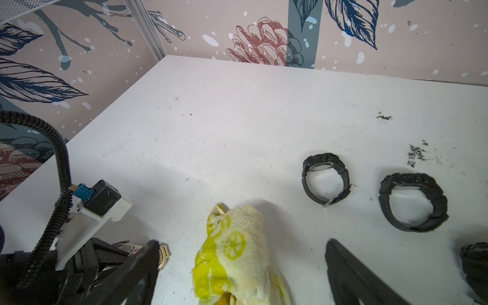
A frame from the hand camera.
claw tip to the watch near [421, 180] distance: 286 millimeters
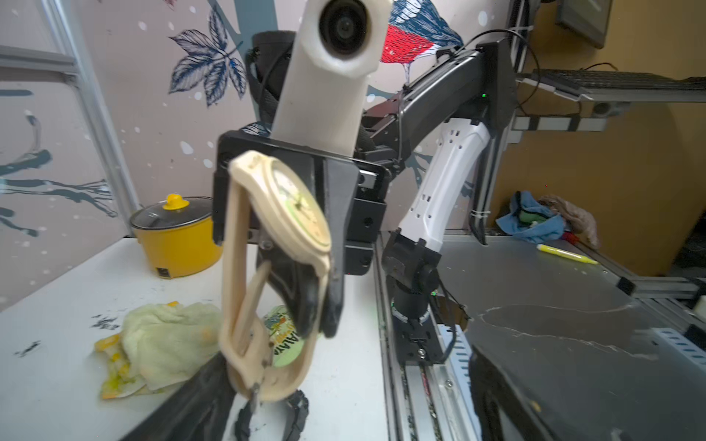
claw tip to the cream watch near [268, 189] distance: 70 millimeters
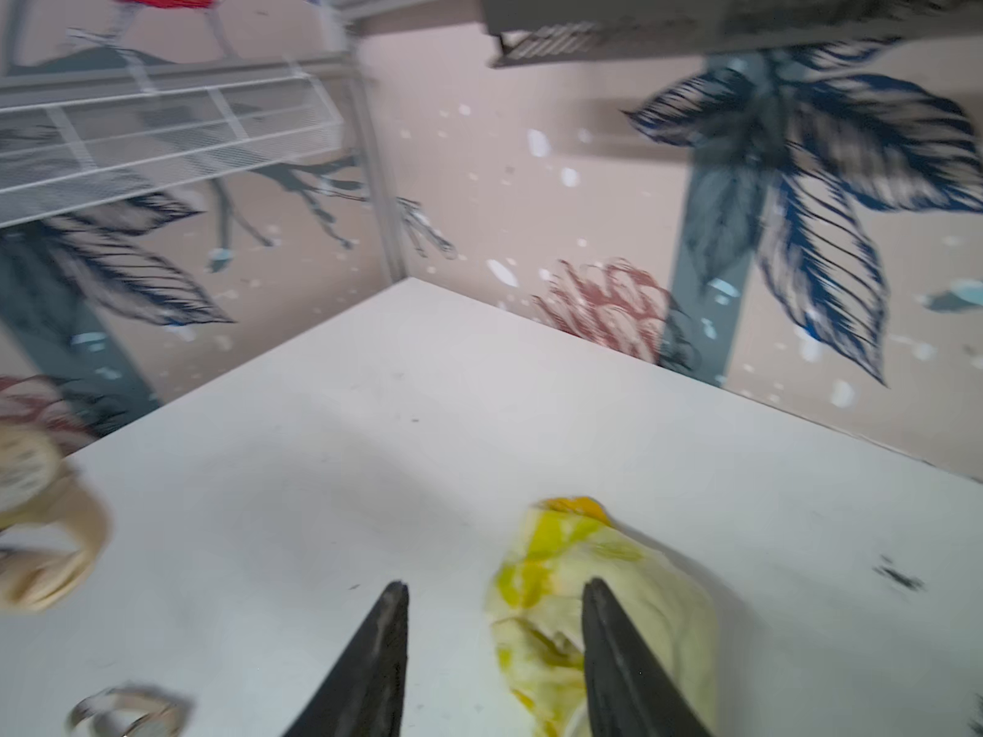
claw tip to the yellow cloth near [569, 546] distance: 236 millimeters
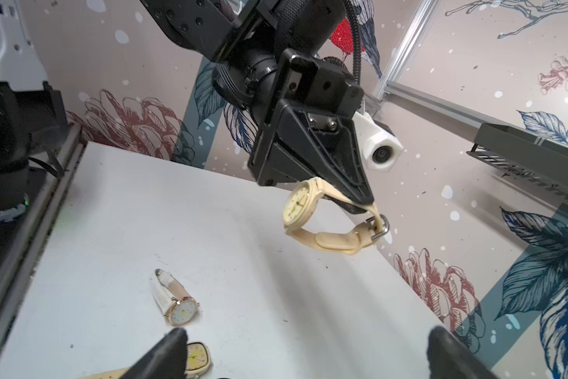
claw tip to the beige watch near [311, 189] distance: 88 millimeters
